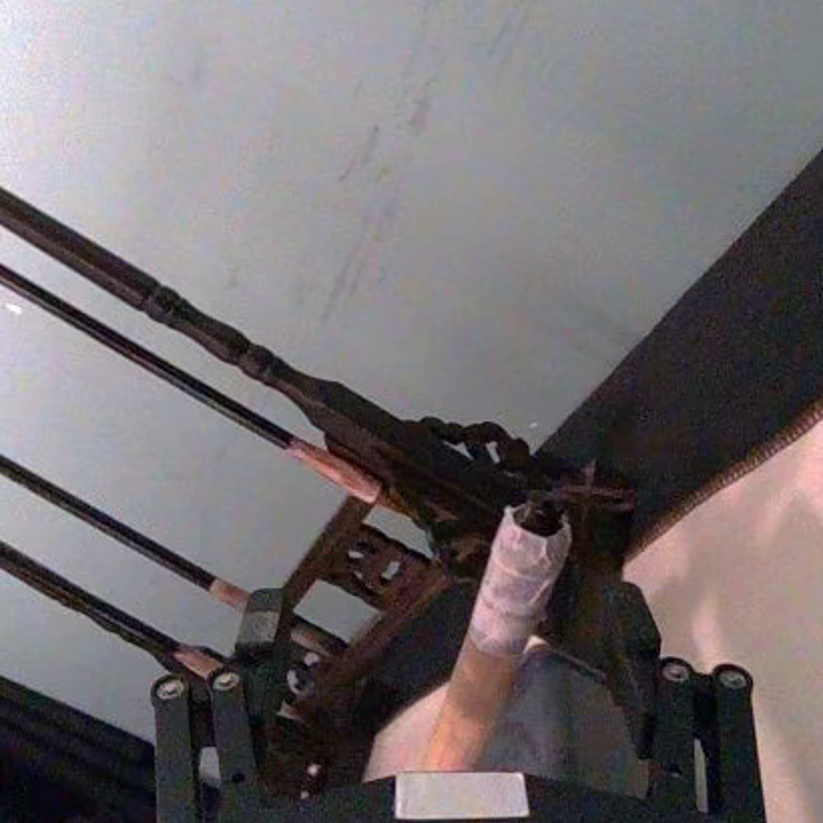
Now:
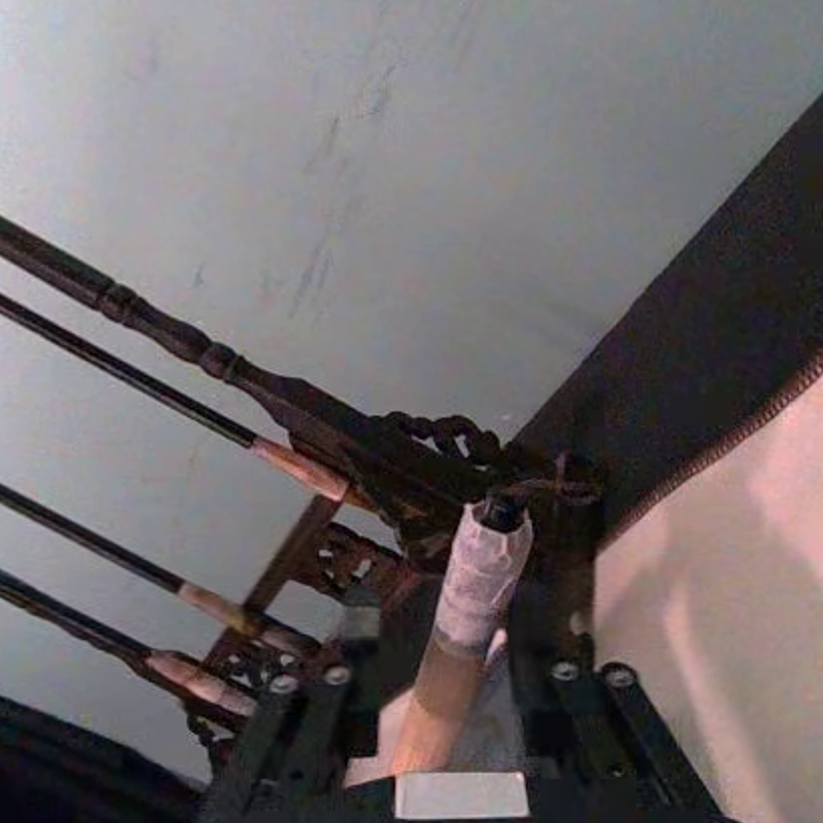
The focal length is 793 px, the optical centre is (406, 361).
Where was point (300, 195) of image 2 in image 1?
[336, 202]
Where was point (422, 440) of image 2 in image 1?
[454, 445]
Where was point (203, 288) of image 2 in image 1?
[238, 290]
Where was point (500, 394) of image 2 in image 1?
[528, 401]
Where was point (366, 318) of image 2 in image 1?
[397, 323]
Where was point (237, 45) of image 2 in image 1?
[280, 54]
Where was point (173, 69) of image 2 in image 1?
[217, 76]
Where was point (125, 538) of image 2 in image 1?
[152, 535]
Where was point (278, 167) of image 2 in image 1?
[315, 174]
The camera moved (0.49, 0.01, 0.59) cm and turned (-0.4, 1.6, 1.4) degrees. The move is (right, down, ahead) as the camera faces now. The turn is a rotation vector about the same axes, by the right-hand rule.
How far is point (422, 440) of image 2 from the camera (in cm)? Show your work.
Same point in image 1: (454, 445)
Lens distortion: small
With the camera's turn undone = (454, 445) rotated by (0.4, -1.6, -1.4) degrees = (434, 438)
Parallax in x = 434 − 422 = 12 px
Pixels from centre = 434 − 406 = 28 px
Depth = (focal length × move right − pixels from centre × move ahead) ÷ parallax = (793 × 0.49 − 28 × 0.59) ÷ 12 = (388.57 − 16.52) ÷ 12 = 372.05 ÷ 12 = 31.0 cm
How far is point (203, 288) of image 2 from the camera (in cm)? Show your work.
Same point in image 1: (238, 290)
Lens distortion: small
With the camera's turn undone = (238, 290) rotated by (0.4, -1.6, -1.4) degrees = (213, 288)
Parallax in x = 213 − 203 = 10 px
Pixels from centre = 213 − 406 = -193 px
Depth = (focal length × move right − pixels from centre × move ahead) ÷ parallax = (793 × 0.49 − (-193) × 0.59) ÷ 10 = (388.57 − (-113.87)) ÷ 10 = 502.44 ÷ 10 = 50.2 cm
